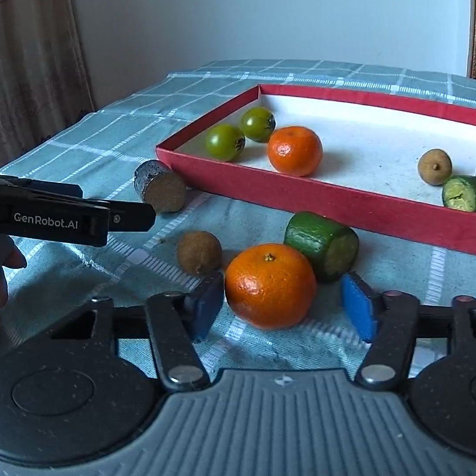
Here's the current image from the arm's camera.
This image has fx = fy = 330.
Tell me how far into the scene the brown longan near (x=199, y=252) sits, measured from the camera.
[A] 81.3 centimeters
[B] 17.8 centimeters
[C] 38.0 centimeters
B

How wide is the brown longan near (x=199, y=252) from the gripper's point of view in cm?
2.7 centimeters.

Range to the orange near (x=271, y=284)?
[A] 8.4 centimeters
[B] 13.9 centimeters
B

